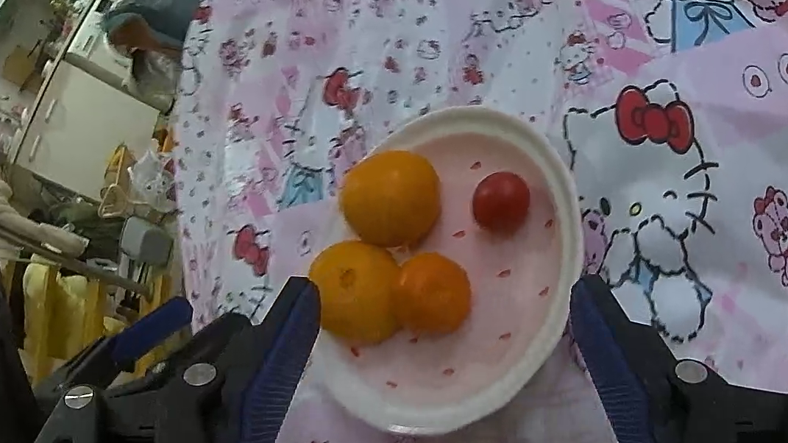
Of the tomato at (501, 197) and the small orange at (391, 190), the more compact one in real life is the tomato.
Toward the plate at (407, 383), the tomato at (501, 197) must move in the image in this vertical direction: down.
